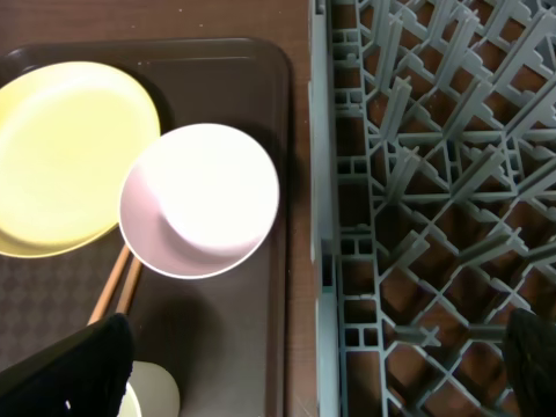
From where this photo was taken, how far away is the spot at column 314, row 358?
about 27.7 centimeters
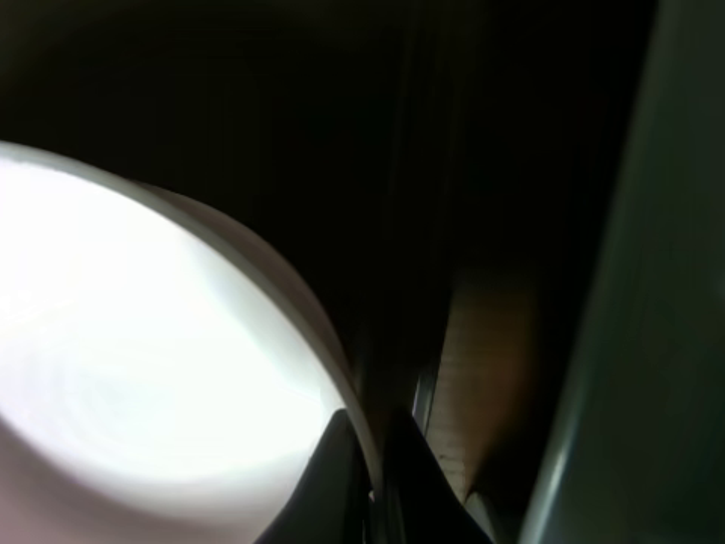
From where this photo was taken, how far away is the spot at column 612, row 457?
about 12.6 centimeters
